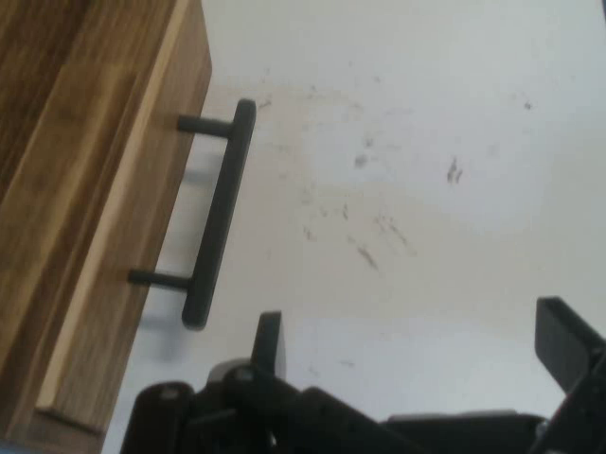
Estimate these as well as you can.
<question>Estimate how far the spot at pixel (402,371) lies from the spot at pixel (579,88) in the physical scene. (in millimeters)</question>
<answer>Around 325 mm</answer>
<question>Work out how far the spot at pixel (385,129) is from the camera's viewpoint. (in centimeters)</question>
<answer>Around 51.7 cm</answer>
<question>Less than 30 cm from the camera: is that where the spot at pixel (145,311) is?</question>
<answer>No</answer>
